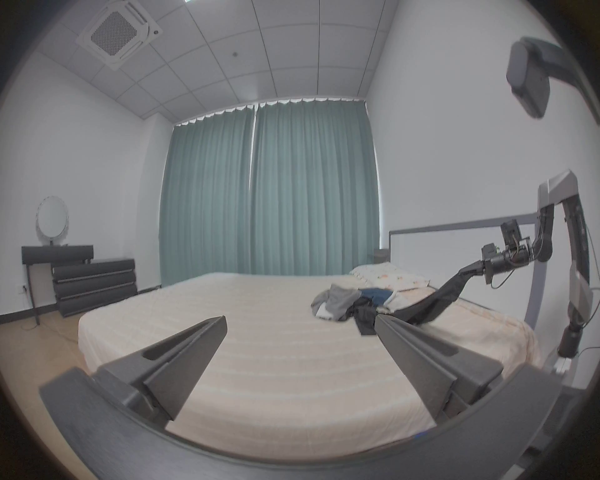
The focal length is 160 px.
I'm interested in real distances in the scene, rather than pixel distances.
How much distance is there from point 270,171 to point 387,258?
1.790 m

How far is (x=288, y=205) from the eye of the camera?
2.016 meters

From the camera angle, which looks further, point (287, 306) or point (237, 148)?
point (237, 148)

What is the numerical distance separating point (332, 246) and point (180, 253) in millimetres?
2224

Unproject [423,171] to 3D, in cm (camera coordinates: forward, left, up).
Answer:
(99.9, -95.9, 52.4)

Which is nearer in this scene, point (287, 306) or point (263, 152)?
point (287, 306)

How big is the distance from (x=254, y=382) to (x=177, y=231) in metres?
2.569

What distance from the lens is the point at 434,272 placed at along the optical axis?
0.906 metres

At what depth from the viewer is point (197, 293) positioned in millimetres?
1001

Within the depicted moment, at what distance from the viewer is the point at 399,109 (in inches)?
44.69

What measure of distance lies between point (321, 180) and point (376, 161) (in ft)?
2.638

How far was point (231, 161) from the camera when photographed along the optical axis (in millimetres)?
2073

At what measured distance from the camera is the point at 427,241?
0.998 m

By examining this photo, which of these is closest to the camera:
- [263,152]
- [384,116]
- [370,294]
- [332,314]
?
[332,314]

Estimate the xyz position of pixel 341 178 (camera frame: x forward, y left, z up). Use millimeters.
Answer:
(1977, -539, 784)

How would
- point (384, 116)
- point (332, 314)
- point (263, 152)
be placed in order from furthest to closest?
point (263, 152)
point (384, 116)
point (332, 314)

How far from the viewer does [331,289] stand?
2.684ft

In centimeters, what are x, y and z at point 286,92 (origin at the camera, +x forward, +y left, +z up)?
(187.0, 18.8, 215.8)

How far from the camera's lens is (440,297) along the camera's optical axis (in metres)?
0.414

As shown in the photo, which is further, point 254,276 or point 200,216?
point 200,216

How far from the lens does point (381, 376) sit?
32.9 cm

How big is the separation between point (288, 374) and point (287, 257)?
1657mm

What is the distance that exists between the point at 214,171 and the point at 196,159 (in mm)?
446
